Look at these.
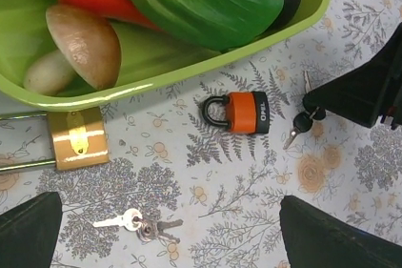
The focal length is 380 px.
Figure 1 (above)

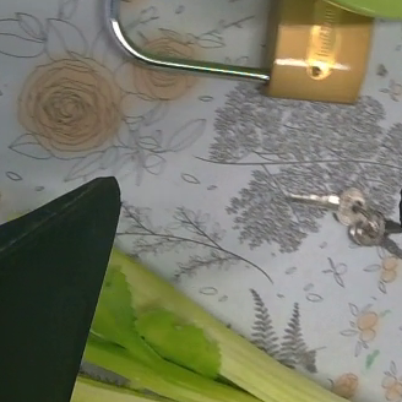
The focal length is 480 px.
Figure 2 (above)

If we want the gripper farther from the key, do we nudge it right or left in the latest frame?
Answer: Left.
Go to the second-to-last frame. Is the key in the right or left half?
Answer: Left.
